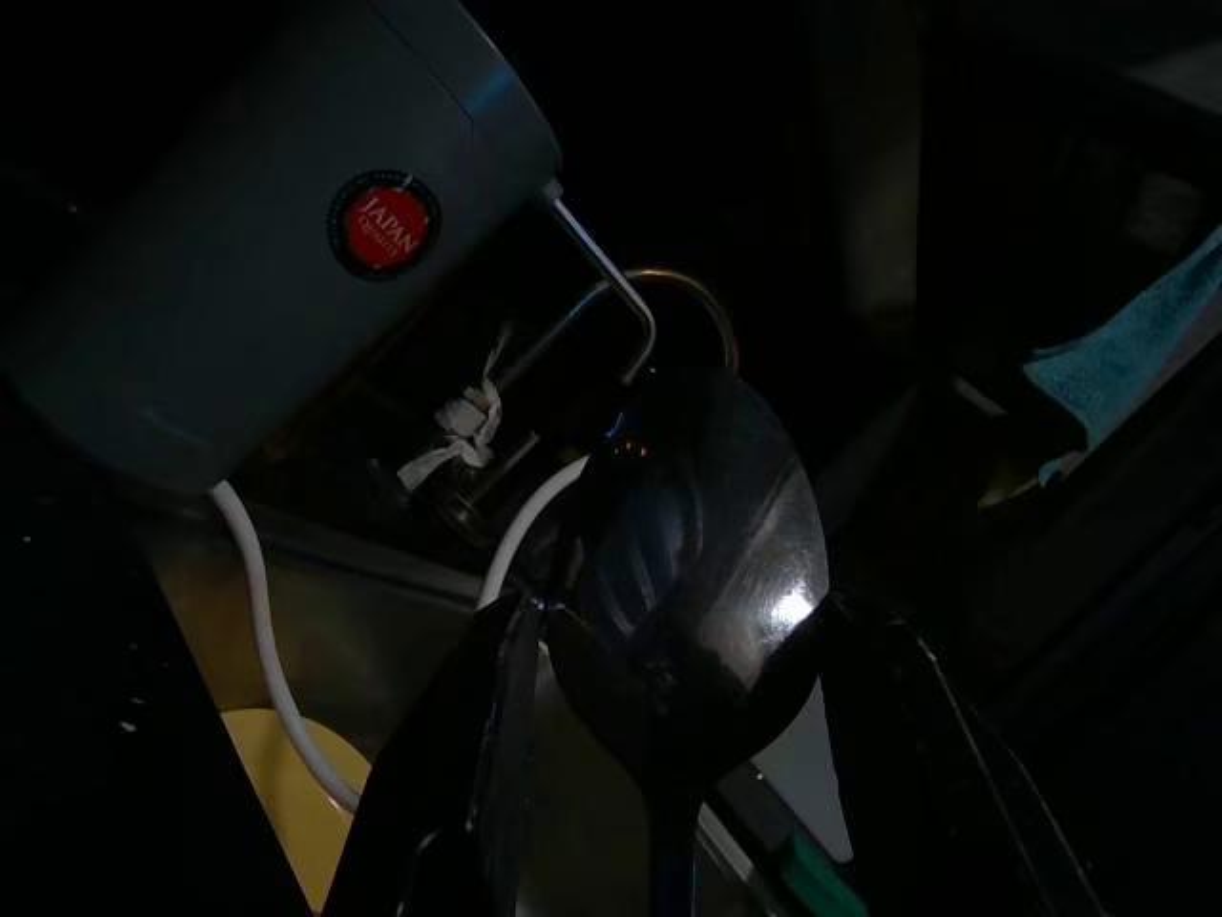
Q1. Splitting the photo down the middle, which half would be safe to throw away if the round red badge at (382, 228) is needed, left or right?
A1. right

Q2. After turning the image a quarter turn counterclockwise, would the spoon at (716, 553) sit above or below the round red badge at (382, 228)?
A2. above

